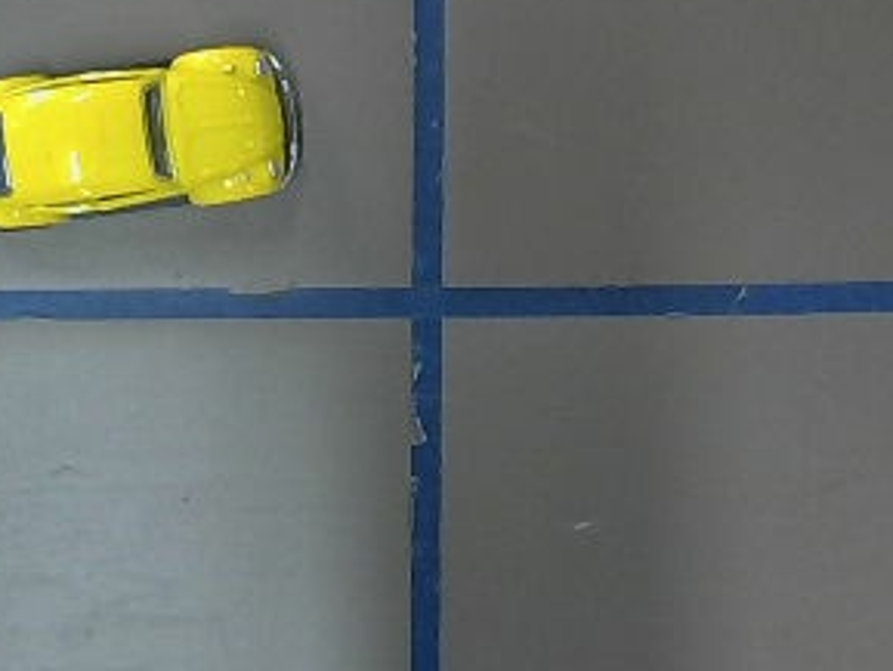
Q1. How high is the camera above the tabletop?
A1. 462 mm

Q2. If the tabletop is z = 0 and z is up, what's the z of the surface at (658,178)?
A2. 0 mm

